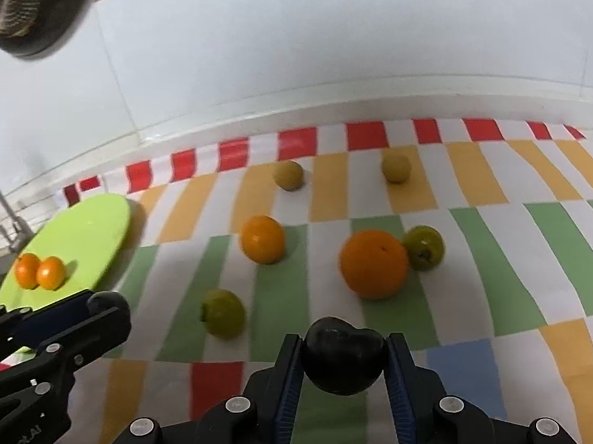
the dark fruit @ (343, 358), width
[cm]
2.8 centimeters
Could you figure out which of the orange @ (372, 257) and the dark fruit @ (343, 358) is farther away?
The orange
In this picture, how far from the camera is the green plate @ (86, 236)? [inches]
11.0 inches
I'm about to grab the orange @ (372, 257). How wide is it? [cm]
3.9 centimeters
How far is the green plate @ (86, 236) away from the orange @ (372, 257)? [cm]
31.9 centimeters
